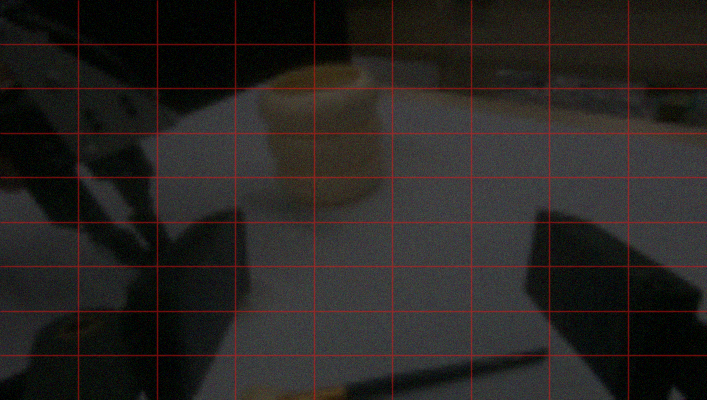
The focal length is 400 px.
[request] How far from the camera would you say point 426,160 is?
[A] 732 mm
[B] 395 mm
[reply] B
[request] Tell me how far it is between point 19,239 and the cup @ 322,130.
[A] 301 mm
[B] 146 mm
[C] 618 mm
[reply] A
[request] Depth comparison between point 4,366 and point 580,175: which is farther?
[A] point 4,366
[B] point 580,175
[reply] B
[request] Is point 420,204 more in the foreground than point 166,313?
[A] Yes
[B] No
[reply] B
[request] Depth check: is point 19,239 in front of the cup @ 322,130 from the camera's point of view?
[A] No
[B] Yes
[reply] A
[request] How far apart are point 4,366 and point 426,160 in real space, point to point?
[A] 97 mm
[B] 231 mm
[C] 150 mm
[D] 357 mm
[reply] D
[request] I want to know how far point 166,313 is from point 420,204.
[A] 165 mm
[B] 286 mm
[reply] B
